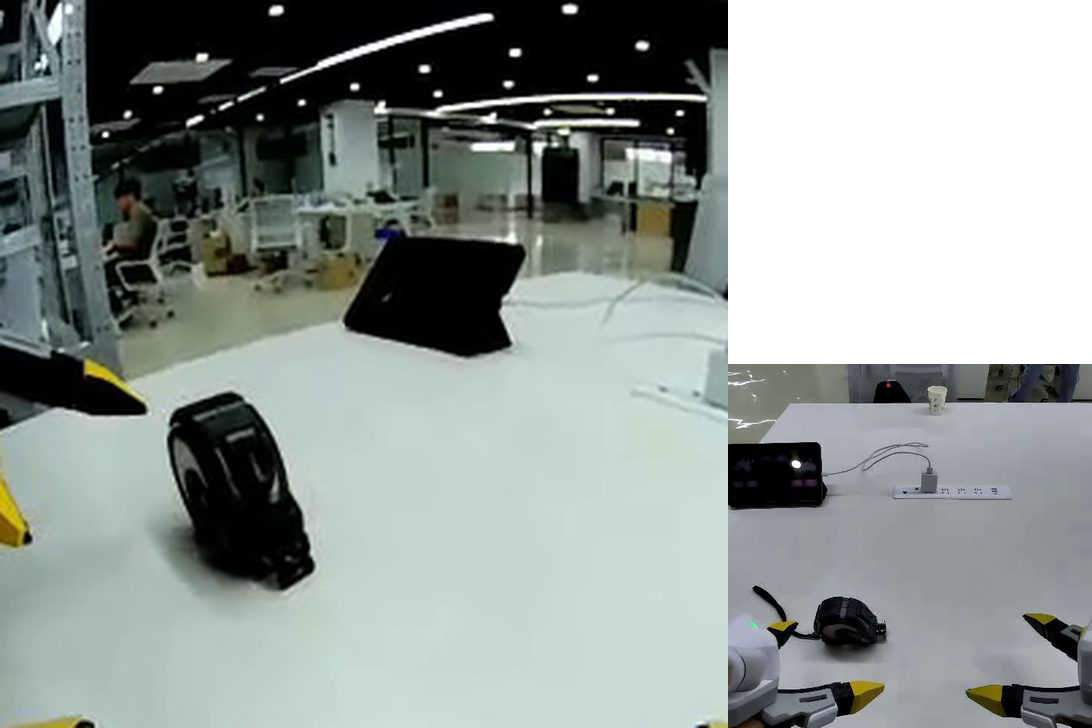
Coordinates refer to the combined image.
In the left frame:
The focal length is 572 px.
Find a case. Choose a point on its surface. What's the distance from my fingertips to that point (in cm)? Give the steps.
Where the fingertips would meet: at (411, 709), depth ≈ 12.5 cm
Case: at (240, 487), depth ≈ 28.5 cm
Forward = object depth − fingertip depth = 28.5 − 12.5 = 16.0 cm
Right of the fingertips ≈ -8.2 cm
Down from the fingertips ≈ -4.3 cm
Straight-line distance = √(forward² + right² + down²) = √(16.0² + (-8.2)² + (-4.3)²) = 18.5 cm
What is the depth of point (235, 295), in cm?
429.8
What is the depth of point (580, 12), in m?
3.392
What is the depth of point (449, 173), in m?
4.999
